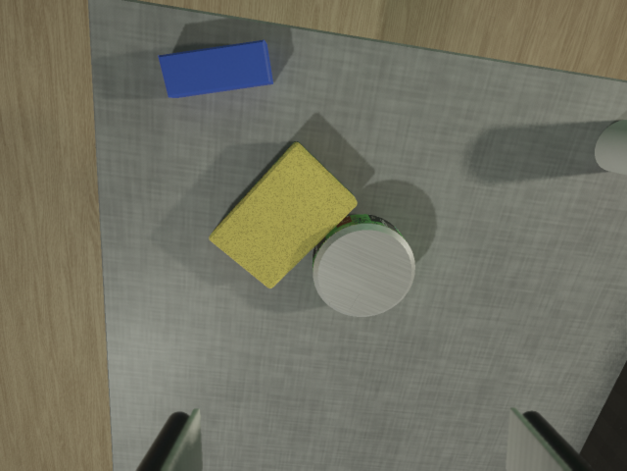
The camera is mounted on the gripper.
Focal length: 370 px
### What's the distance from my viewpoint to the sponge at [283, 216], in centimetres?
The camera is 29.7 cm from the sponge at [283, 216].

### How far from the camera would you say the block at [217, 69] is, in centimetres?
26.0 cm from the camera.

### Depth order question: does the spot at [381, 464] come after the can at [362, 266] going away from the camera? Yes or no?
Yes.

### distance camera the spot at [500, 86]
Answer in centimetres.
Maybe 29.1 cm.

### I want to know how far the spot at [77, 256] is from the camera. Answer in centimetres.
Looks like 122.9 cm.

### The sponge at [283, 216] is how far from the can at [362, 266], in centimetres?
Straight line: 7.6 cm.

